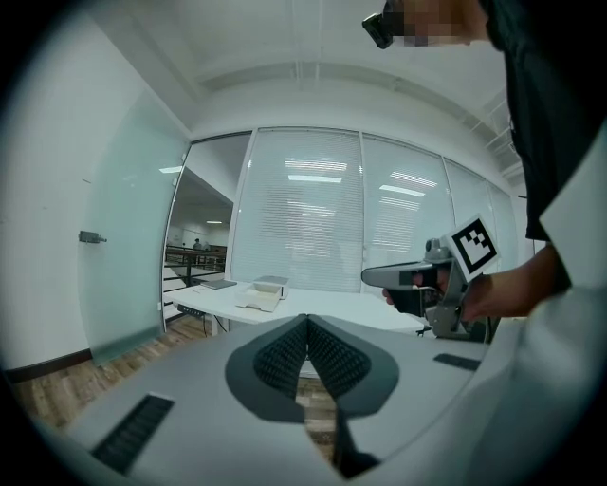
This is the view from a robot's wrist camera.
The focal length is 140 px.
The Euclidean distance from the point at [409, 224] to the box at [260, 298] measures 48.8 inches.
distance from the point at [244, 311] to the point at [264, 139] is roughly 58.0 inches
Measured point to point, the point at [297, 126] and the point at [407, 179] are 45.7 inches apart.
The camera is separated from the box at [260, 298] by 22.5 inches.
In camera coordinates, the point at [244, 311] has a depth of 20.4 inches.
